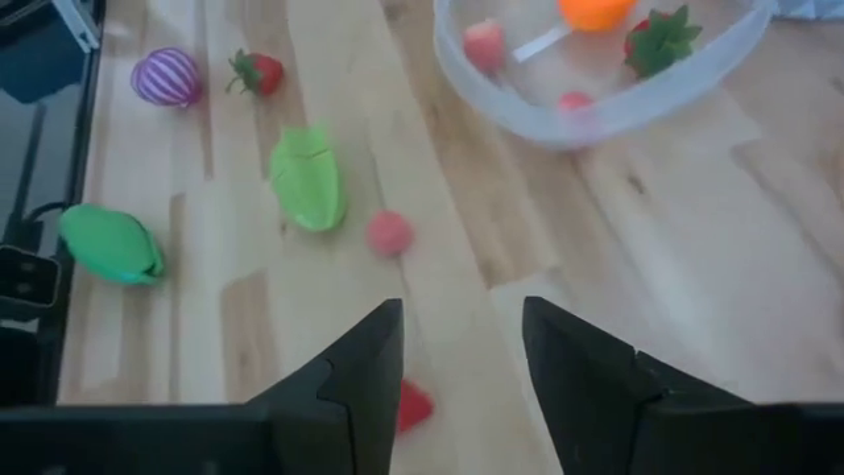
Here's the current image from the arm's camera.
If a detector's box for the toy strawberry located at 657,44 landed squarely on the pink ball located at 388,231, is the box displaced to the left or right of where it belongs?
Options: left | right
left
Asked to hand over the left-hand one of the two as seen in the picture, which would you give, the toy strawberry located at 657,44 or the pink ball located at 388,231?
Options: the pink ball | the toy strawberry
the pink ball
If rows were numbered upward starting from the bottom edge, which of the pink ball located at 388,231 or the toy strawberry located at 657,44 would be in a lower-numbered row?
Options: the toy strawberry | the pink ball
the pink ball
